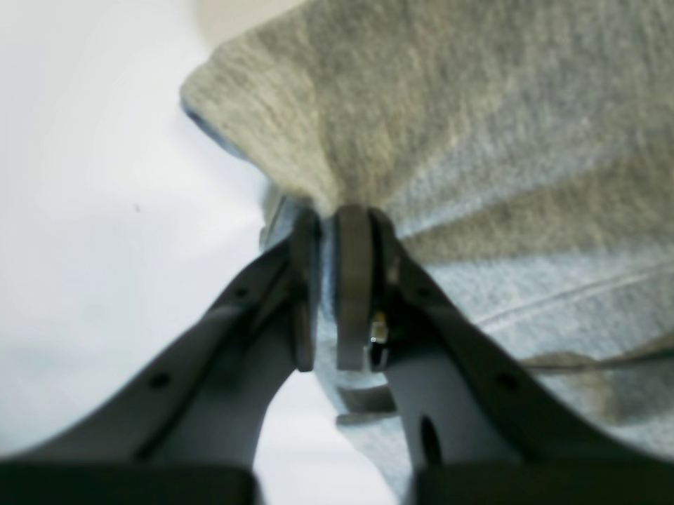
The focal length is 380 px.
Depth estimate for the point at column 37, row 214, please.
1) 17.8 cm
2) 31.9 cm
1
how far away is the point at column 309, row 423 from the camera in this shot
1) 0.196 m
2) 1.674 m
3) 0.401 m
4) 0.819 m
1
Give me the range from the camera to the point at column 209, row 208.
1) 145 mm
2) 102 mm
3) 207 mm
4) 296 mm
1
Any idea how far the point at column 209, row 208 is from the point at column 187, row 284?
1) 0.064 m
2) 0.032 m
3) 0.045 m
3
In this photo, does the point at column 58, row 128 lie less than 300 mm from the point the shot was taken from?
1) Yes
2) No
1
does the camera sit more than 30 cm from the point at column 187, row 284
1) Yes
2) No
2
